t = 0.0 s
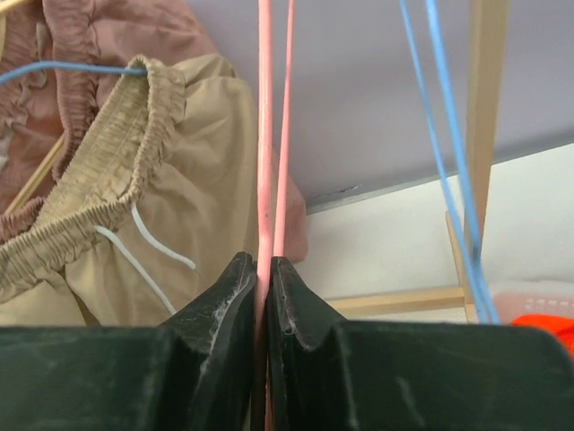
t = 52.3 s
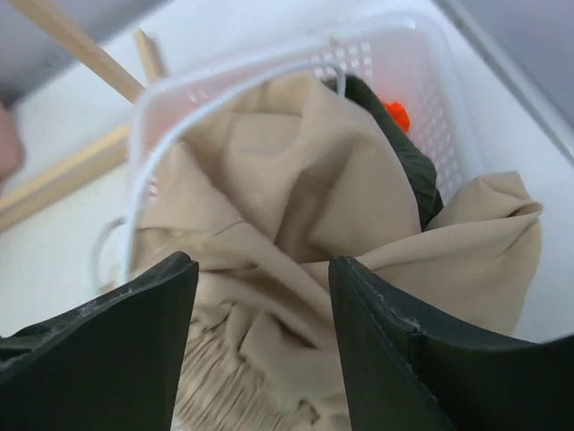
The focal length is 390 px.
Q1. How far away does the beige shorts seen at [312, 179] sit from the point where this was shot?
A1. Roughly 22.2 centimetres.

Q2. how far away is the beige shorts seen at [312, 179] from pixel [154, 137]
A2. Roughly 18.2 centimetres.

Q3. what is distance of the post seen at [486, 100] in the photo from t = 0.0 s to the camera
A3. Roughly 28.7 centimetres.

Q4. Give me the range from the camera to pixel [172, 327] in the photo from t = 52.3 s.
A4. Roughly 11.3 centimetres.

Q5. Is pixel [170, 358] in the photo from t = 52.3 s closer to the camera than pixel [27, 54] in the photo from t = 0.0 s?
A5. Yes.

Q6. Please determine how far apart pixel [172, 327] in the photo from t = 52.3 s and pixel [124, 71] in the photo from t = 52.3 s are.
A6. Roughly 30.5 centimetres.

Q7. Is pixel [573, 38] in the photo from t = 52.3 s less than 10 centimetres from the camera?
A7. No.

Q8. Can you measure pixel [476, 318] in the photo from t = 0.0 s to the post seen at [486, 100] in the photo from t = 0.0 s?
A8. Roughly 33.9 centimetres.

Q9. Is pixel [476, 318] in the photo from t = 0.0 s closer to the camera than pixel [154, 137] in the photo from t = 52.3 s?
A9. No.

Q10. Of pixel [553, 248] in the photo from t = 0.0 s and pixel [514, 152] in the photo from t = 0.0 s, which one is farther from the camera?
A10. Pixel [514, 152] in the photo from t = 0.0 s.

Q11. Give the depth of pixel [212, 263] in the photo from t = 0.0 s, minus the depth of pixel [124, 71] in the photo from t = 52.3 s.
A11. 5.3 centimetres.

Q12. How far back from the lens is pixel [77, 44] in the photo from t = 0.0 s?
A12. Roughly 30.3 centimetres.

